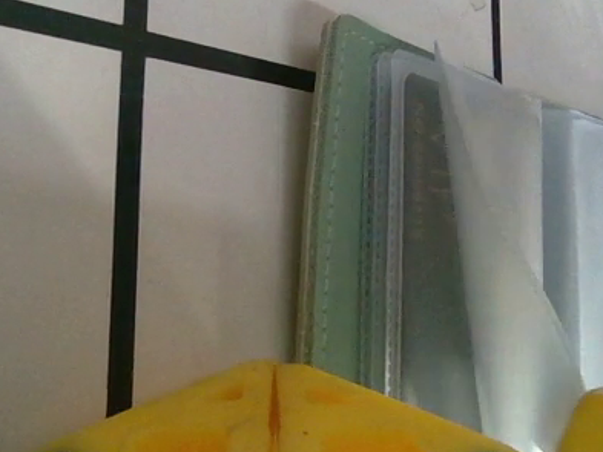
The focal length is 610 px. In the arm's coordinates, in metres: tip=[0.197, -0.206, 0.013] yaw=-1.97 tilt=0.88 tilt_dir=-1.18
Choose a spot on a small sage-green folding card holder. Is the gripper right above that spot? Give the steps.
Small sage-green folding card holder: pixel (332, 244)
Going straight down, the gripper lands at: (247, 385)
Offset right in the image ≈ 0.011 m
Offset up in the image ≈ 0.023 m
Image right, in the arm's axes = (cos(yaw), sin(yaw)) = (cos(-1.97), sin(-1.97)) = (-0.389, -0.921)
Image up, in the arm's axes = (-sin(yaw), cos(yaw)) = (0.921, -0.389)
Move = offset right · image right + offset up · image up = 0.011 · (-0.389, -0.921) + 0.023 · (0.921, -0.389) = (0.017, -0.019) m
New position = tip + move = (0.197, -0.206) + (0.017, -0.019) = (0.214, -0.225) m
Distance to move = √(0.017² + (-0.019)²) = 0.025 m
Lined up (within 0.02 m)? 0.025 ≥ 0.02, so no
